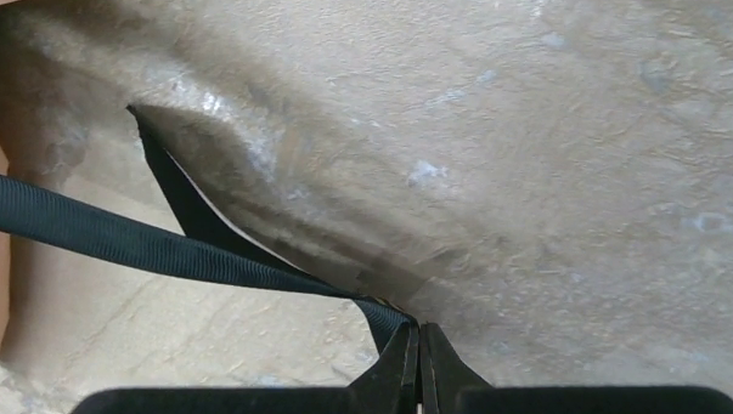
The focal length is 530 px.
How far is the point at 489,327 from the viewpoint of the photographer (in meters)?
0.168

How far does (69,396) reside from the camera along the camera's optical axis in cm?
27.3

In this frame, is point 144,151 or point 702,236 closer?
point 702,236

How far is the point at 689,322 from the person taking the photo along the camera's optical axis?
5.59 inches

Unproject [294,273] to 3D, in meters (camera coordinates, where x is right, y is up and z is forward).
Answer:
(-0.023, -0.022, 0.178)

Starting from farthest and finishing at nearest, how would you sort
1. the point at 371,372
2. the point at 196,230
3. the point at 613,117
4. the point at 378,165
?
the point at 196,230 > the point at 378,165 > the point at 613,117 > the point at 371,372

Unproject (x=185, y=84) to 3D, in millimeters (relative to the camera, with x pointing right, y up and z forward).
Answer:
(-57, 39, 174)

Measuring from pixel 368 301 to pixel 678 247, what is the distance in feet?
0.310

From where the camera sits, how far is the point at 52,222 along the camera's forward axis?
5.93 inches

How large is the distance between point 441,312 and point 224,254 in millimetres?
70

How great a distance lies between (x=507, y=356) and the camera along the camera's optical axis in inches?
6.70

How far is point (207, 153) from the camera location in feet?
0.595

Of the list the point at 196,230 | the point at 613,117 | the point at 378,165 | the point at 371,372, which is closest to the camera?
the point at 371,372

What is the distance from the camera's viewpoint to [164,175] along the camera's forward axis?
0.187m

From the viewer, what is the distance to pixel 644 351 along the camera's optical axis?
151mm

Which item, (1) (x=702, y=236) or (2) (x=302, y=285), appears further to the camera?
(2) (x=302, y=285)

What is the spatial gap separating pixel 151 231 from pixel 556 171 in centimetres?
11.3

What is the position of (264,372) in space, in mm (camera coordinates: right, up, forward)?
(-40, -66, 215)

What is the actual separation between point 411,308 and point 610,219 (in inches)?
2.80

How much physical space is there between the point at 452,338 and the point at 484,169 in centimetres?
6.1

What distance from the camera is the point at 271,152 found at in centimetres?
17.2

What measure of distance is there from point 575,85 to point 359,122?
0.202 feet

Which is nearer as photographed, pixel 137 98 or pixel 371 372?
pixel 371 372
